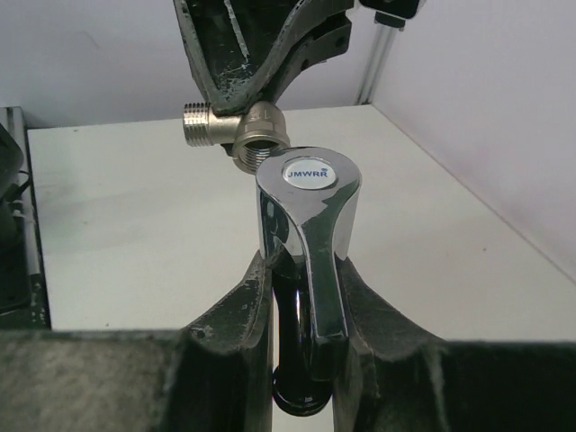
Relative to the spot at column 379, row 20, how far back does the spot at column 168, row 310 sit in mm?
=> 178 millimetres
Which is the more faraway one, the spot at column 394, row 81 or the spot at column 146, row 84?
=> The spot at column 394, row 81
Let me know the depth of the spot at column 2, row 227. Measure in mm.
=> 428 millimetres
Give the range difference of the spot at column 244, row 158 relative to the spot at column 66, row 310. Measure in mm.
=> -243 millimetres
